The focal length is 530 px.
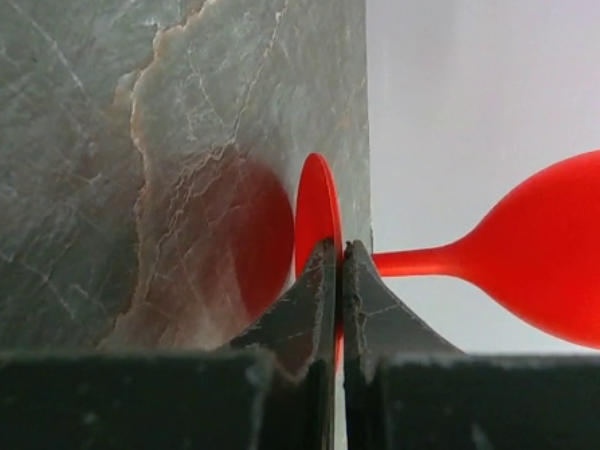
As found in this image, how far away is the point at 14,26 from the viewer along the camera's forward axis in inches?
3.22

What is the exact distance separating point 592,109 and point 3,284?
0.34 m

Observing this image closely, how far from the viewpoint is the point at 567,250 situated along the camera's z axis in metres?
0.16

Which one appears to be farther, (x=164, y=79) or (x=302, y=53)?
(x=302, y=53)

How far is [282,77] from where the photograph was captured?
0.18 m

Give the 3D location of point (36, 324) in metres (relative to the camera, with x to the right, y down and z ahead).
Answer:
(-0.044, 0.017, 0.093)

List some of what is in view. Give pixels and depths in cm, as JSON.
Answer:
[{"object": "grey table", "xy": [118, 74], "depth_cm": 10.5}]

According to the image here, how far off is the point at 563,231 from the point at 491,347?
0.958 feet

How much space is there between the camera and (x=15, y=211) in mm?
86

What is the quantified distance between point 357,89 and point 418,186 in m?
0.12

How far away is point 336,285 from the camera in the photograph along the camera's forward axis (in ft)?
0.36

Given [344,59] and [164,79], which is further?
[344,59]

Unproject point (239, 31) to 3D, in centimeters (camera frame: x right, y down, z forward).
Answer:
(-1.7, -5.6, 15.0)

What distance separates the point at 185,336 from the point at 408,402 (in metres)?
0.12

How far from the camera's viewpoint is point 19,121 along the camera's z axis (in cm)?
8.5

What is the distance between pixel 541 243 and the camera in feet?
0.55

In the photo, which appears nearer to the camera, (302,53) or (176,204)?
(176,204)

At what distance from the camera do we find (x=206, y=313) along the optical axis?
0.487 feet
